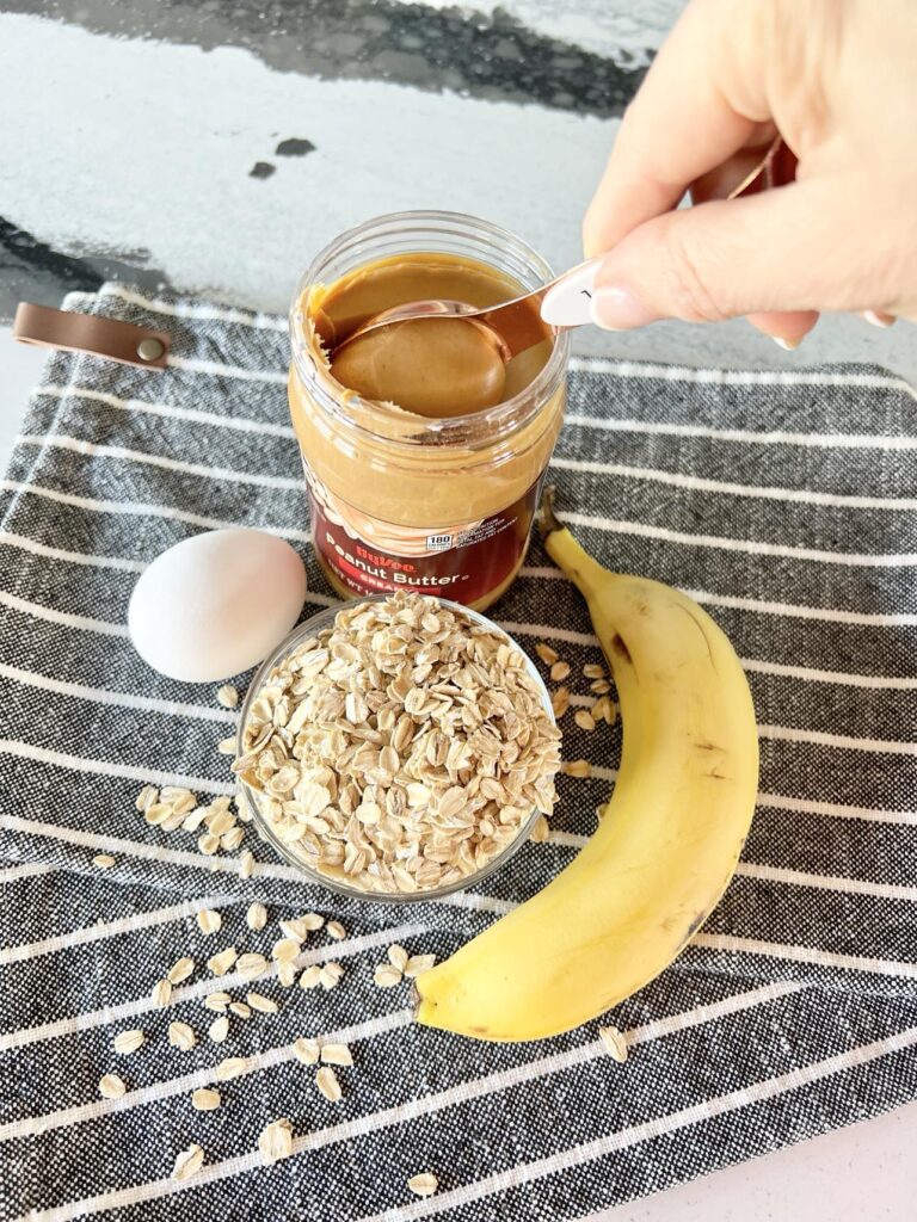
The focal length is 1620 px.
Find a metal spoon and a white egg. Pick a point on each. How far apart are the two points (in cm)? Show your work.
Metal spoon: at (539, 301), depth ≈ 48.7 cm
White egg: at (215, 604), depth ≈ 50.9 cm
Offset across the image ≈ 13.5 cm
Depth offset = 50.9 - 48.7 = 2.2 cm
Straight-line distance = √(offset across the image² + depth offset²) = √(13.5² + 2.2²) = 13.7 cm
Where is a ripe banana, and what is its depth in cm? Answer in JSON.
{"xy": [635, 826], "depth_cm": 49.3}
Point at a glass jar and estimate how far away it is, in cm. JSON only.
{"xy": [424, 461], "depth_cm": 47.6}
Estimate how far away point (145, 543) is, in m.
0.561
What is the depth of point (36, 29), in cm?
67.7
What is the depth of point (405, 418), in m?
0.468
